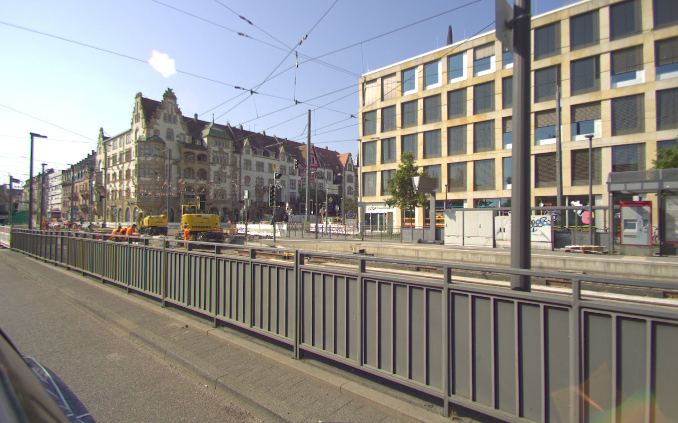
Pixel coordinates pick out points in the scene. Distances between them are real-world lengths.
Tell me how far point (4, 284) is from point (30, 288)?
116cm

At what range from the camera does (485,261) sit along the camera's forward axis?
12446mm

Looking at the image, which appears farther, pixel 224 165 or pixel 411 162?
pixel 224 165

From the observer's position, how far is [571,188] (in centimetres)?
2940

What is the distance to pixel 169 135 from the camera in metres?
66.4

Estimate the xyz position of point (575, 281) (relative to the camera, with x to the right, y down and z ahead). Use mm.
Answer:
(6002, 1717, 8742)

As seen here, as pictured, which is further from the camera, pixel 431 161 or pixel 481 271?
pixel 431 161

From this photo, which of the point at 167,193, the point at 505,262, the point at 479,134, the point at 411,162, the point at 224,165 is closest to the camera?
the point at 505,262

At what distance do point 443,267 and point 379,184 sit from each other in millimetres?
30398

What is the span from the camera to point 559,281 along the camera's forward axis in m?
8.94

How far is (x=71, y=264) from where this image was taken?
336 inches

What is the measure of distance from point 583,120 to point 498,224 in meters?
20.1

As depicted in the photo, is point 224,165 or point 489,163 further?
point 224,165

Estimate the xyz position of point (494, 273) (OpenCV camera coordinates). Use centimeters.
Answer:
(514, 198, 1130)

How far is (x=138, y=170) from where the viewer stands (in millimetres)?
62870

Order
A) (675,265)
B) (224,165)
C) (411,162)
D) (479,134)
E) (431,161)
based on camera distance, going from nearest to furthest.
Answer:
(675,265) < (411,162) < (479,134) < (431,161) < (224,165)

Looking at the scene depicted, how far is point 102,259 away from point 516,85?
299 inches

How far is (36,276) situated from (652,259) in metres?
16.7

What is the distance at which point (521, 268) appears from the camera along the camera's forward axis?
38.2 feet

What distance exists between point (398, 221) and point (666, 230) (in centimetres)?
2833

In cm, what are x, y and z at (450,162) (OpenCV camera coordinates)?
(1202, -482, 3645)

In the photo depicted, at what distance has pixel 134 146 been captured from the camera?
66.7 m

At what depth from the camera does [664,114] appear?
2601 cm
